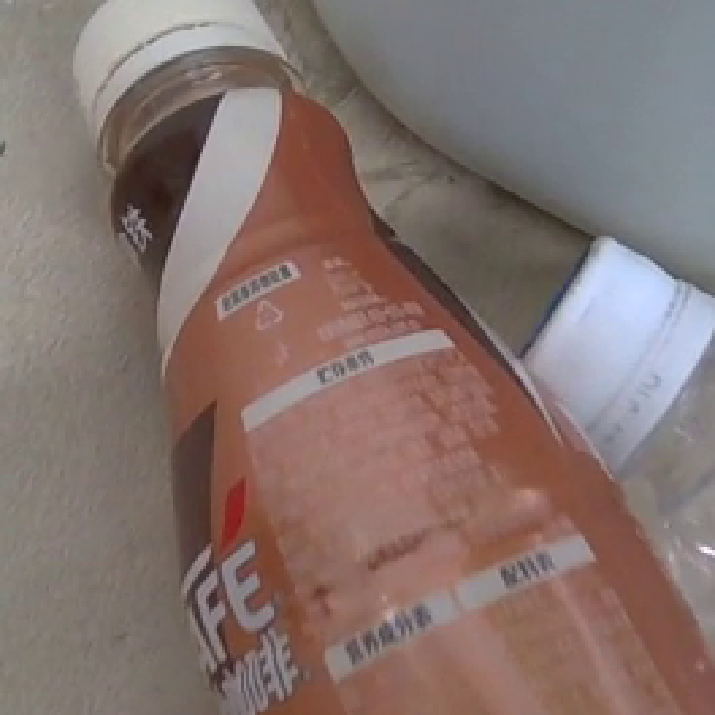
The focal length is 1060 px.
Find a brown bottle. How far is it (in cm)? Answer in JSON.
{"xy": [380, 551], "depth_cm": 11.4}
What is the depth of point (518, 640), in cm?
11.2
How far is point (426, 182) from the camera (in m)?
0.195
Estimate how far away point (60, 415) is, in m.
0.161
